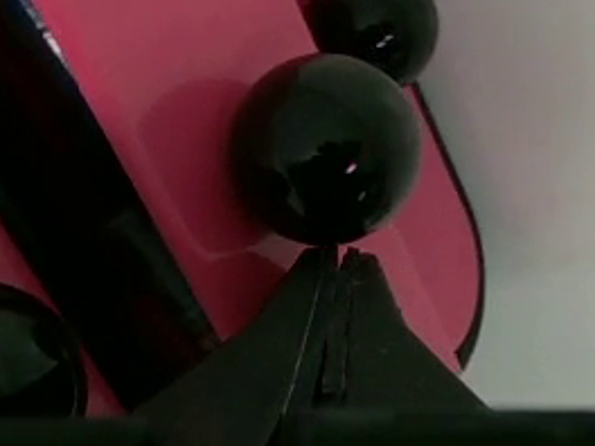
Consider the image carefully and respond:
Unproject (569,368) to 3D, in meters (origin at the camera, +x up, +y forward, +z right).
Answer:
(-0.045, 0.270, 0.084)

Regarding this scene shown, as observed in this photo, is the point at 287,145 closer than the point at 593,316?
Yes

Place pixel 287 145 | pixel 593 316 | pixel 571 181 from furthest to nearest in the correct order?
pixel 593 316 > pixel 571 181 > pixel 287 145

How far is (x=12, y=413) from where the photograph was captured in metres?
0.116

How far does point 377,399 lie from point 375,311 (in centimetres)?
2.7

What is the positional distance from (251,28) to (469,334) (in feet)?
0.413

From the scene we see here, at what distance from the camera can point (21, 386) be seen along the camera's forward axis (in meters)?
0.117

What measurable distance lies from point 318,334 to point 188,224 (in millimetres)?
39

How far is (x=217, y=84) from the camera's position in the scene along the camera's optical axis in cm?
14.2

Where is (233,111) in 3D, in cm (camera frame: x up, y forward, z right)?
(1.8, 14.3, -1.0)

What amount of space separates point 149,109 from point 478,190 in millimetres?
137

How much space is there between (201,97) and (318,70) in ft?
0.064

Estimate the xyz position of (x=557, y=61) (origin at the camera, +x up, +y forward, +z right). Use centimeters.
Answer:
(4.0, 21.2, 6.5)

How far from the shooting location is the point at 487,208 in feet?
0.822

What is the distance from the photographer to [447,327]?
232mm

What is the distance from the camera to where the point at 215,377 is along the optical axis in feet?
0.298

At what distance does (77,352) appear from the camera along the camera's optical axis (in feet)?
0.412

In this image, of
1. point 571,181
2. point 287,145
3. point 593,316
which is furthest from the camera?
point 593,316

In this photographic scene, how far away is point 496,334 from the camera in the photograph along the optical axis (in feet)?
0.912

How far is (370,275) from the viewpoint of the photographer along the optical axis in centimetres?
12.6

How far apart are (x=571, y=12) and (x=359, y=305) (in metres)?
0.122

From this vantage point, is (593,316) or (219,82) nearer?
(219,82)
